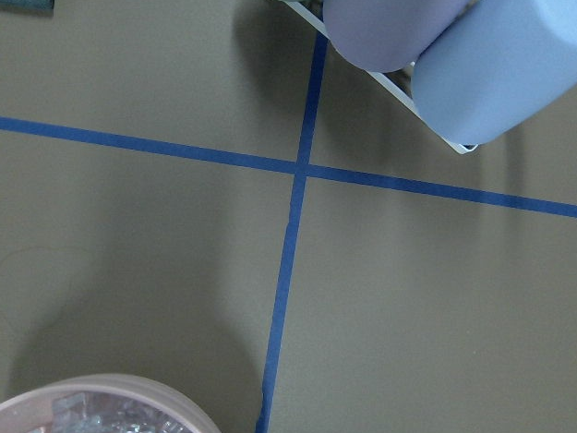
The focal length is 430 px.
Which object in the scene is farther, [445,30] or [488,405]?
[488,405]

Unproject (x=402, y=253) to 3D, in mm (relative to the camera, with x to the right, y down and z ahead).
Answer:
(93, 30, 351)

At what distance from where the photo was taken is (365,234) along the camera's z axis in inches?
13.76

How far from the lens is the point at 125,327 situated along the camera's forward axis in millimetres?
342

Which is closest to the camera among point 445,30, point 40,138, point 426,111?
point 445,30

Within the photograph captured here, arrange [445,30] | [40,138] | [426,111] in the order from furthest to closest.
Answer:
[40,138]
[426,111]
[445,30]

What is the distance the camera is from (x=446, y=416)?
353 mm

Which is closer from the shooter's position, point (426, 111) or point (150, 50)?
point (426, 111)

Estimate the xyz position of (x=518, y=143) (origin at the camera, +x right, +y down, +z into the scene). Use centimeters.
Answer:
(19.1, -6.1, 35.4)

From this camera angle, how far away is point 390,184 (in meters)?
0.350

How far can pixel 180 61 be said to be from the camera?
0.343 m

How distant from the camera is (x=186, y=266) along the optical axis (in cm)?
34.4

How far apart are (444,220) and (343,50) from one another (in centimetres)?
16.2

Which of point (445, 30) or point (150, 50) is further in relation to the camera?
point (150, 50)

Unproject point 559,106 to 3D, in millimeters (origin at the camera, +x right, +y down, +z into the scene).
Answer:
(227, -92, 355)

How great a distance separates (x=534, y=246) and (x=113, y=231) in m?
0.346

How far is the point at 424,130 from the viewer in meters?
0.351

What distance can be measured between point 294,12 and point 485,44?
6.94 inches

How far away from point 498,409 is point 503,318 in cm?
7.6

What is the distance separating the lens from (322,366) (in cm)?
34.9

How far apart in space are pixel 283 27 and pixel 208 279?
0.213 m

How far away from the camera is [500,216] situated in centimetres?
35.4

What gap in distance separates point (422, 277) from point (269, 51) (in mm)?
223
